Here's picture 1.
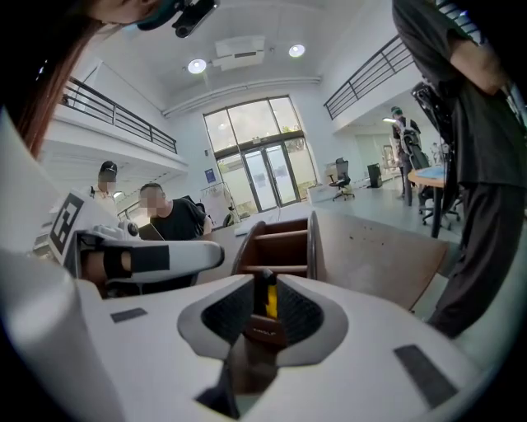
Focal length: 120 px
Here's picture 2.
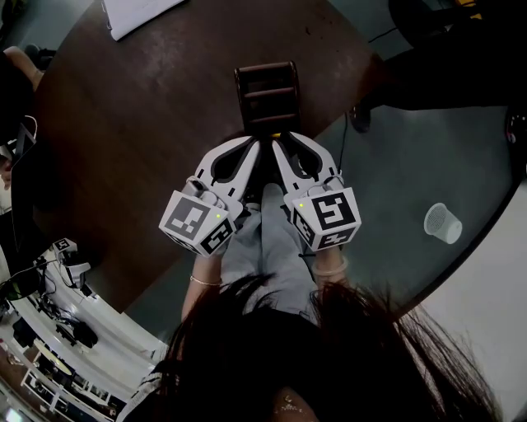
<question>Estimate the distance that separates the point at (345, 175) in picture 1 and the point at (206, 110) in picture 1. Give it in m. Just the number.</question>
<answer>4.05</answer>
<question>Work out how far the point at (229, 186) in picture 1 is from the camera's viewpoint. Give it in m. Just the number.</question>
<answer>3.37</answer>
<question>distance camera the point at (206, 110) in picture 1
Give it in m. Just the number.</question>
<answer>2.74</answer>
